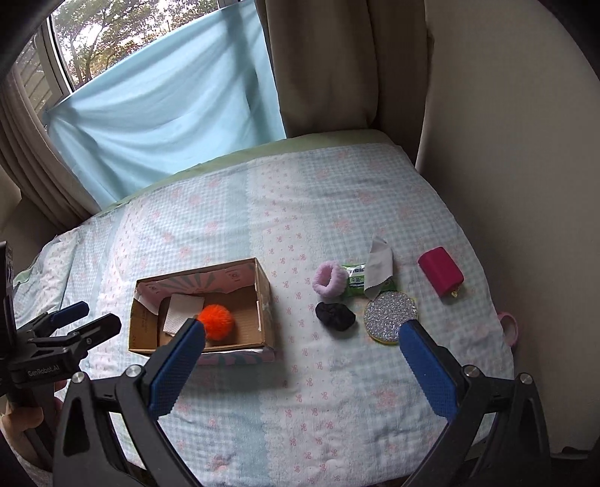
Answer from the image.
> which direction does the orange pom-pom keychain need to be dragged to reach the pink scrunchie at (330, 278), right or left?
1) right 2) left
1
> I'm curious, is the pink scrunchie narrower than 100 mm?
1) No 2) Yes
2
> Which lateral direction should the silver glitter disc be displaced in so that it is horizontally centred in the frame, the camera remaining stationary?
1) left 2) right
1
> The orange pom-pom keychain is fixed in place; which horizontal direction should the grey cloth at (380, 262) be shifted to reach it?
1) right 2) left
2
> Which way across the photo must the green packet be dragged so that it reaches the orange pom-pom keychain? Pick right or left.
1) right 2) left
2
